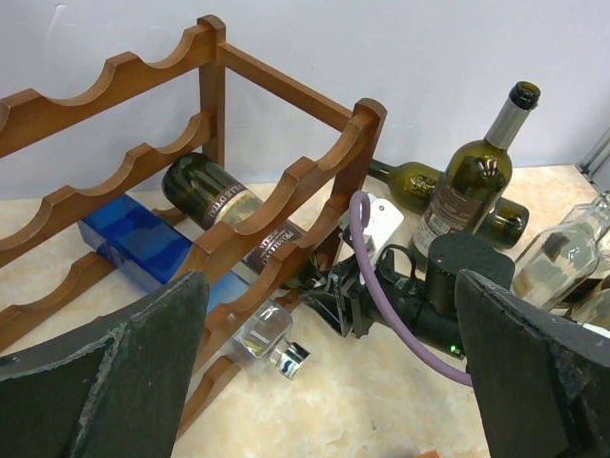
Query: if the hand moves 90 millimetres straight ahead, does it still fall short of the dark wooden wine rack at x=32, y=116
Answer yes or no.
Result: yes
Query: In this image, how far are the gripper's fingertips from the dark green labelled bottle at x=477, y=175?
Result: It measures 403 millimetres.
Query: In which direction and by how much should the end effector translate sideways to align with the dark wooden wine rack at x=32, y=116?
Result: From here, 240 millimetres to the left.
